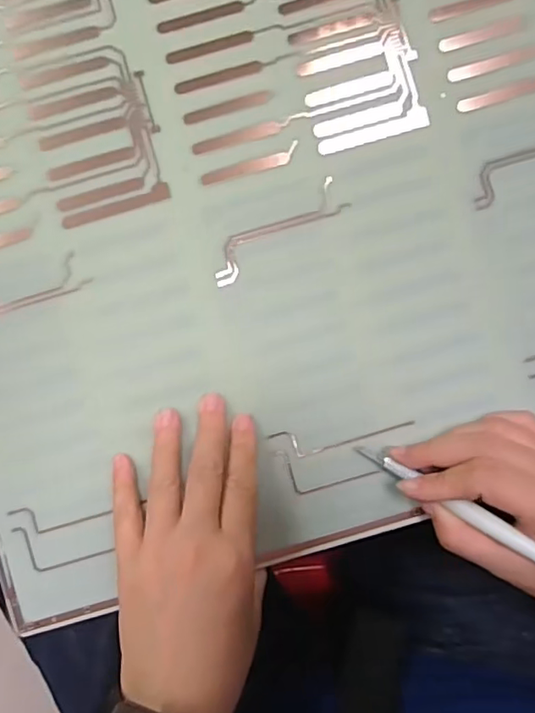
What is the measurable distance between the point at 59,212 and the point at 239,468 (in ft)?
0.61

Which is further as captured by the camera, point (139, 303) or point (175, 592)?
point (139, 303)

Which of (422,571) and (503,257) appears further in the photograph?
(422,571)

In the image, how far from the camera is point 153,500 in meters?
0.29

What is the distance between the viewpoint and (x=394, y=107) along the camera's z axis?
0.35 metres

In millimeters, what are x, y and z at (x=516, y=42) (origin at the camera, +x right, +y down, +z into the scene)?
(144, -181, 362)

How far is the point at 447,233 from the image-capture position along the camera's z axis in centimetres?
34.9

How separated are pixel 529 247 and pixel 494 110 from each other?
3.28 inches

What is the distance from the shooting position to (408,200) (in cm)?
34.9

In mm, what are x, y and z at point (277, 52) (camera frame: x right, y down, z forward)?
(2, -178, 353)

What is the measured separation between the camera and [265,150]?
345mm

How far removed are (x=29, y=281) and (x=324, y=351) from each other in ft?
0.59

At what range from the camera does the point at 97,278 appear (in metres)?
0.33

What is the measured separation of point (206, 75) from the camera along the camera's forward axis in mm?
348

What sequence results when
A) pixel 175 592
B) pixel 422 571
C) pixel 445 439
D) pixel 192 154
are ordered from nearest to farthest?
1. pixel 175 592
2. pixel 445 439
3. pixel 192 154
4. pixel 422 571

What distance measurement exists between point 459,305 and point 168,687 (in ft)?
0.86

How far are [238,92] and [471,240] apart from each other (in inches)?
6.49

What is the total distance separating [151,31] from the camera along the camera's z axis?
1.139 feet

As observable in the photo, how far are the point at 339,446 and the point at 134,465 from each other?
0.12m

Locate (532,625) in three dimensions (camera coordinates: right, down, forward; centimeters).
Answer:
(16.6, 17.4, 35.5)

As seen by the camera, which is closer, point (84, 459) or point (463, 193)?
point (84, 459)

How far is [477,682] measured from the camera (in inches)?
13.36

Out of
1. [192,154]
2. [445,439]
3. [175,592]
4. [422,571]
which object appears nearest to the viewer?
[175,592]
